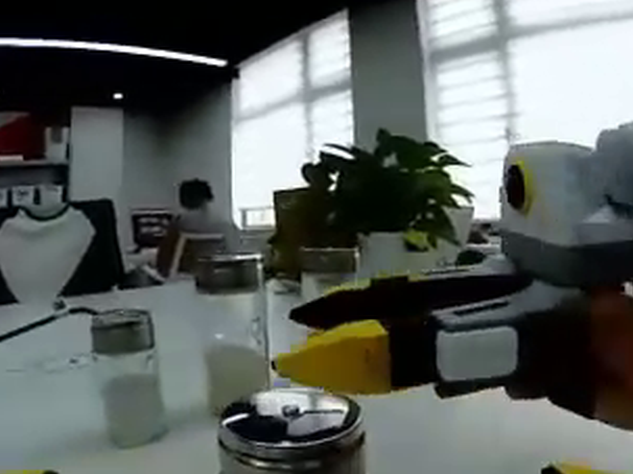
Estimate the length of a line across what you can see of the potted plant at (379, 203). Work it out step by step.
True size ≈ 34.9 cm
Edges: (308, 187), (451, 219)
Apparent size = √((451 − 308)² + (219 − 187)²) = 147 px
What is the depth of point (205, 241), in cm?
240.2
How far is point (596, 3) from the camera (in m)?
1.64
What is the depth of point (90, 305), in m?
0.84
